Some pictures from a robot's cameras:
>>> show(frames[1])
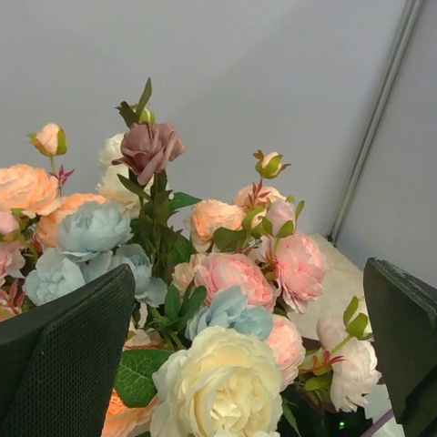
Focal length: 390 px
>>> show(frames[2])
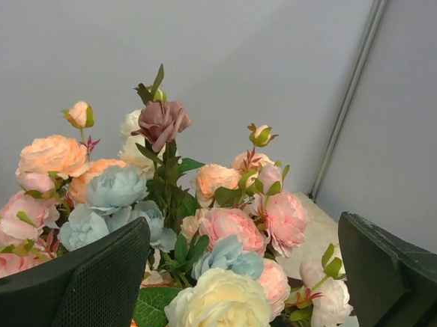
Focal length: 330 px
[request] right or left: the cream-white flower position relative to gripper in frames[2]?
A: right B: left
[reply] A
